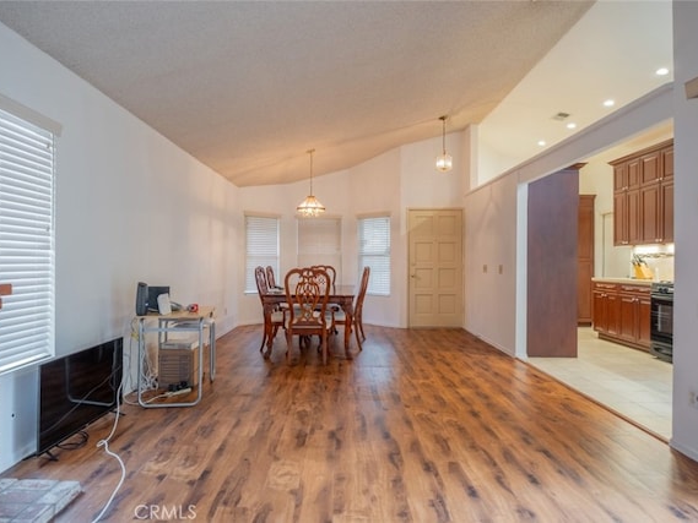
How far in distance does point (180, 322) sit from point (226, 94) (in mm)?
2091

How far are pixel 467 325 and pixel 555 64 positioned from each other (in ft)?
12.6

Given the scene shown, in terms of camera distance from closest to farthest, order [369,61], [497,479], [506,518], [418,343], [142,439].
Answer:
[506,518]
[497,479]
[142,439]
[369,61]
[418,343]

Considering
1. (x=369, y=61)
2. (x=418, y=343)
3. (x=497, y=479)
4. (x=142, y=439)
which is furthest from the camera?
(x=418, y=343)

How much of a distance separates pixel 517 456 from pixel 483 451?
0.18 meters

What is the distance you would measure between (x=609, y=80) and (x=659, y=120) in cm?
269

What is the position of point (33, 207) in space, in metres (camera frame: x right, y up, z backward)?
(-1.88, 0.32, -2.20)

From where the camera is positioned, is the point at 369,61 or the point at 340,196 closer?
the point at 369,61

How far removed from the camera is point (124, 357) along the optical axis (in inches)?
122

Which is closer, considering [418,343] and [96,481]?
[96,481]

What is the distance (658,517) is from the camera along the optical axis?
1739mm

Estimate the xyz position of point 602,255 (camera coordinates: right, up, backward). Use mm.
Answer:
(4390, 107, -6774)

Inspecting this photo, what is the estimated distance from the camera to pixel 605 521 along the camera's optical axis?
1.70 metres

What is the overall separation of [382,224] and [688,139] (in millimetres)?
4779

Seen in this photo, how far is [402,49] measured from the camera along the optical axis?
10.6ft

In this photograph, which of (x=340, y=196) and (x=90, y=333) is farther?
(x=340, y=196)

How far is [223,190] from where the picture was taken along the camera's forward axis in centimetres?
572

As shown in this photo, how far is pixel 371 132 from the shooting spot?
5.30 metres

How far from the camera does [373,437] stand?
8.03 feet

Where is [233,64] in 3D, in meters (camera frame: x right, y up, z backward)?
(-0.84, 1.44, -2.75)

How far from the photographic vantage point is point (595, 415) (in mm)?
2886

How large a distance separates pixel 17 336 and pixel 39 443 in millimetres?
612

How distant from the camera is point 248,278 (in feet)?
21.9
